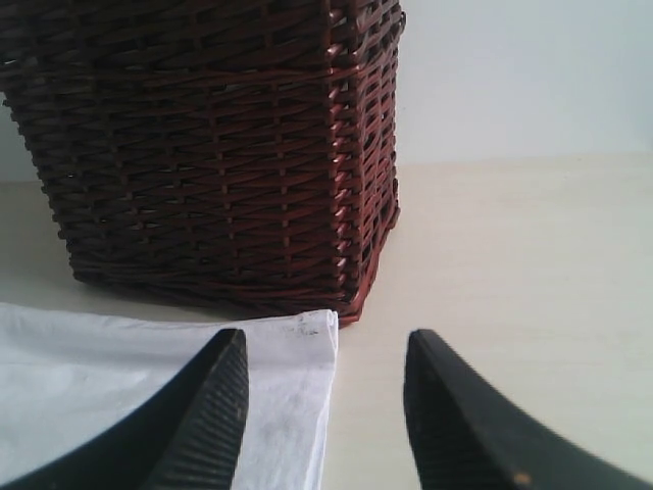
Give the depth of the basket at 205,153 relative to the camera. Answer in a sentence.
The z-distance from the camera to the basket at 205,153 is 0.360 m.
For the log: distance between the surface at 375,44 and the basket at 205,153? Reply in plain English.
Straight-line distance, the surface at 375,44 to the basket at 205,153: 0.142 m.
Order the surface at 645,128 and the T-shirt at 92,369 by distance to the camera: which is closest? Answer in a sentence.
Depth-wise, of the surface at 645,128 and the T-shirt at 92,369, the nearer is the T-shirt at 92,369.
